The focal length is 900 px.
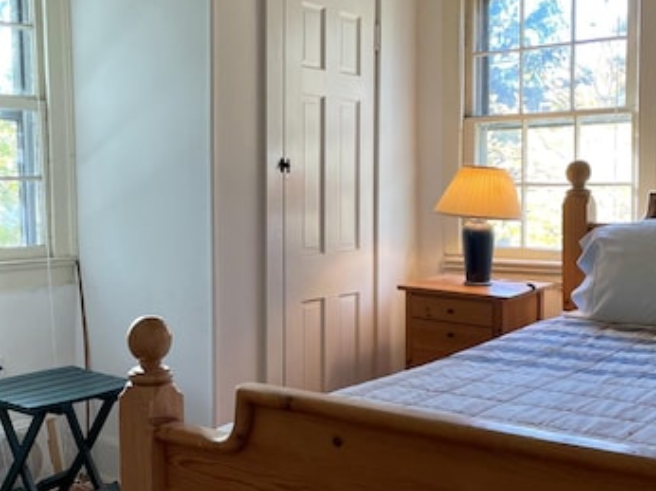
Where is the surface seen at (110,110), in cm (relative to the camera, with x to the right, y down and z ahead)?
(-84, -52, 342)

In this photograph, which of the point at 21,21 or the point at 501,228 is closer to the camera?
the point at 21,21

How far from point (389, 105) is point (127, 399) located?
2.58 meters

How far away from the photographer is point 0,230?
3313mm

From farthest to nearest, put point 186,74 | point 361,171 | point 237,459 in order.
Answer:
point 361,171, point 186,74, point 237,459

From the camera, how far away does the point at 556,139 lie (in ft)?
12.9

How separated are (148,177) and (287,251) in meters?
0.60

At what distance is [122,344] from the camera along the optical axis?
3433mm

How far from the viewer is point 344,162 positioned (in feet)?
12.4

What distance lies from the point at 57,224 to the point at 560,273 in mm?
2085

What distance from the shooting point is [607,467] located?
1.21m

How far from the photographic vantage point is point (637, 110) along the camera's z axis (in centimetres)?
369

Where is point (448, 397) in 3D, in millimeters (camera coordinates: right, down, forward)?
(264, 337, 2036)

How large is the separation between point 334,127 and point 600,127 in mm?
1080

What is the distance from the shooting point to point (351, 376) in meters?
3.88

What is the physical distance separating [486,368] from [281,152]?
1393 mm

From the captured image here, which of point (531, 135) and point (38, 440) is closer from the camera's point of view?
point (38, 440)

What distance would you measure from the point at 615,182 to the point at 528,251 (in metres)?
0.46

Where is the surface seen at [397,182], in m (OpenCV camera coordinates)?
(0.31, -0.28, 4.13)

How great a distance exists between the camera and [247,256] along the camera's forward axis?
3325 millimetres

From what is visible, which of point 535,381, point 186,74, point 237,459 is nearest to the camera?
point 237,459

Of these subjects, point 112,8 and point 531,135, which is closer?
point 112,8

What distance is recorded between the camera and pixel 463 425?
132cm
